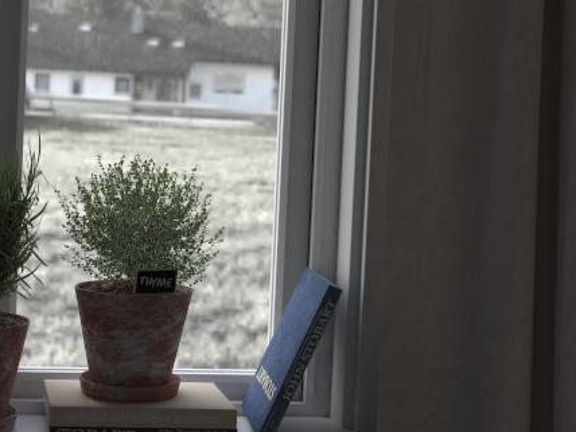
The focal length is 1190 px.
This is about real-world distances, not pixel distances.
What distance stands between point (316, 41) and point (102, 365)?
21.5 inches

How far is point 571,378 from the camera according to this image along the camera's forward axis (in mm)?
1516

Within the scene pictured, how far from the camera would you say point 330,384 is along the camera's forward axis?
1.71 meters

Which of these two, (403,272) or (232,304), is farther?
(232,304)

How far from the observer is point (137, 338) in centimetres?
151

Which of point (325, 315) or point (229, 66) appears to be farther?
point (229, 66)

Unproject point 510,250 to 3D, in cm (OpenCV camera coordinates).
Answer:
(28, 4, 152)

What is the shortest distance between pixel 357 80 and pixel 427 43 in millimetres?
128

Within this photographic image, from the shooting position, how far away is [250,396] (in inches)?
65.3

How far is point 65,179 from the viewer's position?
1.66m

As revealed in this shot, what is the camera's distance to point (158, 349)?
1.53 m

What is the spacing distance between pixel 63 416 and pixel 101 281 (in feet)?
0.71

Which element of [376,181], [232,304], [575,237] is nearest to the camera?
[575,237]

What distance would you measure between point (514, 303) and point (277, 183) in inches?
15.4

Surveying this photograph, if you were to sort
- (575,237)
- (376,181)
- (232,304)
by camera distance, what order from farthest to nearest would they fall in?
(232,304), (376,181), (575,237)

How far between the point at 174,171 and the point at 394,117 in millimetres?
339

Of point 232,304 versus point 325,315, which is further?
point 232,304

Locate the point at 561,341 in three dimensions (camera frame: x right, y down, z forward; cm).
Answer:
(34, 15, 152)

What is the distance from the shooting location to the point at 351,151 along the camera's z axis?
1.63m

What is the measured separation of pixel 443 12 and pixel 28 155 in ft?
1.96

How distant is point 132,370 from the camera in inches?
59.9

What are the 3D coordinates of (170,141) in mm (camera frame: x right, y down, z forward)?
(-167, -105, 1682)

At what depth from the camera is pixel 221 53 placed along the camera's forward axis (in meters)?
1.69
